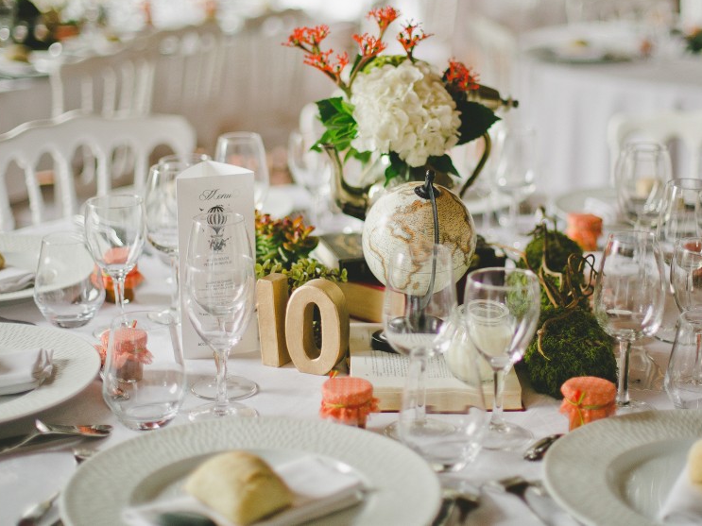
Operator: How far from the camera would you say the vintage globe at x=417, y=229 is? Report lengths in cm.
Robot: 174.1
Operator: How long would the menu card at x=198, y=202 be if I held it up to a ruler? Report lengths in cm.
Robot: 21.9
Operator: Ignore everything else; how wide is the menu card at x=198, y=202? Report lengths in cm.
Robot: 8.3
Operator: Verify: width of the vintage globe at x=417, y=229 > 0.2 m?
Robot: nope
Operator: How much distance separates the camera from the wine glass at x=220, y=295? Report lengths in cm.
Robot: 163.0
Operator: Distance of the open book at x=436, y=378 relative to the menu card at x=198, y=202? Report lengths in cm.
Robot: 34.5
